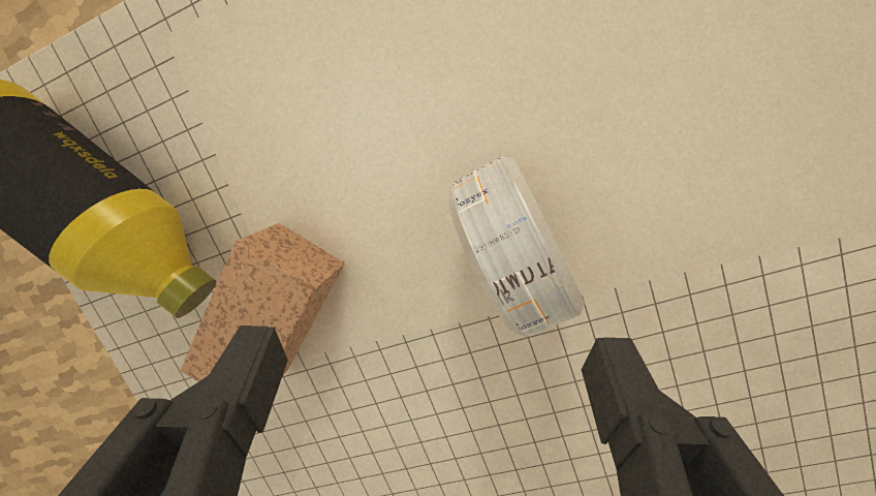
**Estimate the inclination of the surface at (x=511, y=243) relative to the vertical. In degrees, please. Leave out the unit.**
73

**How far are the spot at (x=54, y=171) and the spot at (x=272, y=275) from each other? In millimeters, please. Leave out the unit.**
125

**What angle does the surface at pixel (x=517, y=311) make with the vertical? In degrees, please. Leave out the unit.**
69

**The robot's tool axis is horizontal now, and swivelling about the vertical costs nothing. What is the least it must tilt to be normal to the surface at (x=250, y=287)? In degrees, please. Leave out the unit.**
90

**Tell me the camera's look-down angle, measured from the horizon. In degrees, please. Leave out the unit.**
73

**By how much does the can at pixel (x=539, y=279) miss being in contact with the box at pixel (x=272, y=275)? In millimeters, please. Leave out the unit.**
88

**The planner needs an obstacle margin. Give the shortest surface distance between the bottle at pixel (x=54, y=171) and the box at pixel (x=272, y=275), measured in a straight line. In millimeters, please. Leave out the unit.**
12

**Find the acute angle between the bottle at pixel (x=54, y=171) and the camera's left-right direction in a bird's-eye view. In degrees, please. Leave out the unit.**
40

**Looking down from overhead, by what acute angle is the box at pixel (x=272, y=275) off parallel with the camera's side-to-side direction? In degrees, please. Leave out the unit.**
60

